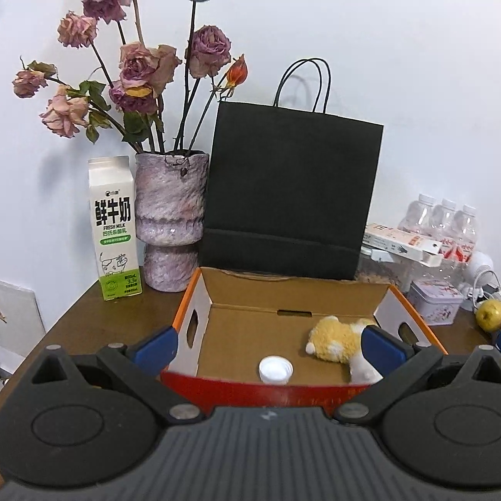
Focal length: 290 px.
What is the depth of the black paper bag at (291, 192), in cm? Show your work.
Physical size ~ 24.8 cm
Edges: (208, 181), (369, 204)
Size in the image = sqrt((369 - 208)**2 + (204 - 181)**2) = 163 px
Depth = focal length * physical size / size in the image = 290 * 24.8 / 163 = 44.1 cm
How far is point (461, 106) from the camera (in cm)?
44.7
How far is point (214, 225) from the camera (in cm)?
44.2
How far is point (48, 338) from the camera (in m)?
0.32
